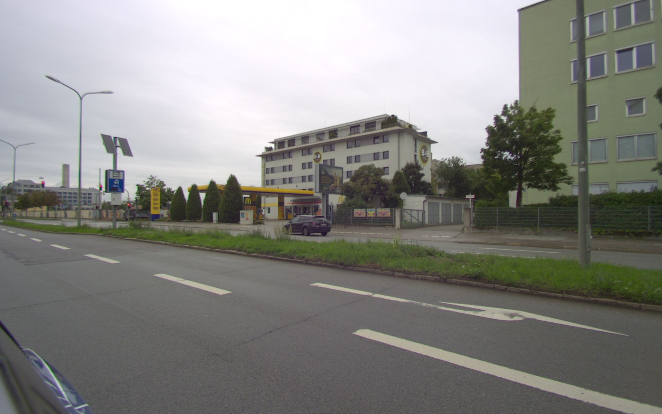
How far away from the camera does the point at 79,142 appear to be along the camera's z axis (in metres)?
25.1

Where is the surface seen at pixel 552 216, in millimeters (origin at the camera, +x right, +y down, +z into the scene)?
(13572, 607, 20641)

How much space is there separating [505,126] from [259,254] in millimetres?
16829

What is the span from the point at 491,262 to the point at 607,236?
53.3 ft

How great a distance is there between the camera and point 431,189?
4785 centimetres

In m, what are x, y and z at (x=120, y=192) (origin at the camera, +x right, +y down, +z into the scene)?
(-13.82, -0.88, 23.14)

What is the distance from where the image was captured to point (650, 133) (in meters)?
24.9

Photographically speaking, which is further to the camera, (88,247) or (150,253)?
(88,247)

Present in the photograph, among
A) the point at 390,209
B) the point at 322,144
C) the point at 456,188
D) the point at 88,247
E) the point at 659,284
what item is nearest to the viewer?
the point at 659,284

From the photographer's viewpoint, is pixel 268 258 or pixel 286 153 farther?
pixel 286 153

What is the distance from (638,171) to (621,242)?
12.7 m

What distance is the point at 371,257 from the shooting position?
27.1ft

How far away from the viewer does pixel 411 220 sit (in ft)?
93.5

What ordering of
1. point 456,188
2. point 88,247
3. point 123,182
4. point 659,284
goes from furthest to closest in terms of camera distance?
1. point 456,188
2. point 123,182
3. point 88,247
4. point 659,284

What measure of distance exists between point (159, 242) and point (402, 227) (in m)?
19.3

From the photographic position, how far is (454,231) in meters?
24.7

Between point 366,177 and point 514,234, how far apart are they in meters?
14.9

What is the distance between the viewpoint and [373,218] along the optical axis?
1204 inches

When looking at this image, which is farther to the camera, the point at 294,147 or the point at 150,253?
the point at 294,147

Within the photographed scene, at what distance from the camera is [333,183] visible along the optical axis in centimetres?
3539

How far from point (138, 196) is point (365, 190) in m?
50.7

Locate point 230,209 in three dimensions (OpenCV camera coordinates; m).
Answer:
(-12.21, 0.50, 43.87)

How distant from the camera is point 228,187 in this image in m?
44.7
